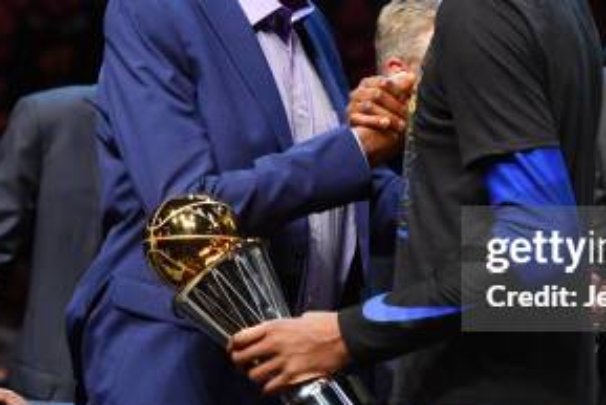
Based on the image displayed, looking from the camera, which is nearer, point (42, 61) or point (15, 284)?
point (15, 284)

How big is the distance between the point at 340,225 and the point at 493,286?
3.99ft

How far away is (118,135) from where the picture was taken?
22.7 ft

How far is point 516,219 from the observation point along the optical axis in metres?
6.02

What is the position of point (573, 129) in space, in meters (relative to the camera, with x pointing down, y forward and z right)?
(-0.11, 6.25, 0.41)

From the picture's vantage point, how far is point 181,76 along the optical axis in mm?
6948

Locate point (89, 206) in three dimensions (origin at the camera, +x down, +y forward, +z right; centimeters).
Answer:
(1, 925, -48)

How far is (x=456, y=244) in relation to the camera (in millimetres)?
6189

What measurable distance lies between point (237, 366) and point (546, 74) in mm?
743

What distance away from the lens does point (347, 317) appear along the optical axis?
6307 millimetres

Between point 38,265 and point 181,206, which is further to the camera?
point 38,265

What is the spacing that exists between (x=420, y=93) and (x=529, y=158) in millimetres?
322

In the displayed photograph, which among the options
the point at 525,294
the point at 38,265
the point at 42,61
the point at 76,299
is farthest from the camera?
the point at 42,61

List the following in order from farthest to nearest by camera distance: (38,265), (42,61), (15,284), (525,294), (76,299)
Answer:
(42,61)
(15,284)
(38,265)
(76,299)
(525,294)

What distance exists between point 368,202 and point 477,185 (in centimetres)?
122

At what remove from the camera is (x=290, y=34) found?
7.27 meters

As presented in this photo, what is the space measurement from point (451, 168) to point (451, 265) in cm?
16

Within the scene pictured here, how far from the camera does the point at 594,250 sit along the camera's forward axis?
7246 mm

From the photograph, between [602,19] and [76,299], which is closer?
[76,299]

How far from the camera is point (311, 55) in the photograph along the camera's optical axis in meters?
7.36

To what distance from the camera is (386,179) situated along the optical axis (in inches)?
296

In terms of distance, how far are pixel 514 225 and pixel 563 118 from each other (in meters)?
0.26

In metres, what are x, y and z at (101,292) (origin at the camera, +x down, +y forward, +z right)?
(0.15, 7.06, -0.34)
